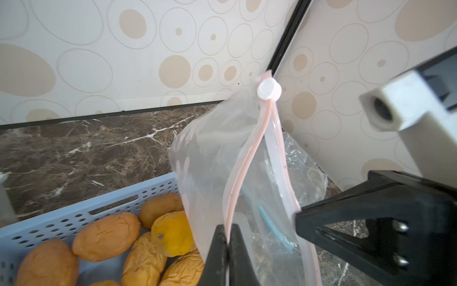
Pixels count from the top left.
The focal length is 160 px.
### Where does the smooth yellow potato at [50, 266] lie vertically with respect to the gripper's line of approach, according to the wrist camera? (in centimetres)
down 13.5

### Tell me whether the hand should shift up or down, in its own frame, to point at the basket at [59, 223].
down

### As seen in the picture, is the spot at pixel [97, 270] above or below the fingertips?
below

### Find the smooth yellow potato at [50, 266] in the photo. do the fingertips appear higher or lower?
higher

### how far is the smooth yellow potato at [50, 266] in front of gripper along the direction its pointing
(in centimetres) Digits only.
5.2

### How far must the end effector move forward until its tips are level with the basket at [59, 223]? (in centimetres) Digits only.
8.9

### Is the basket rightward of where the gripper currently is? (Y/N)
N

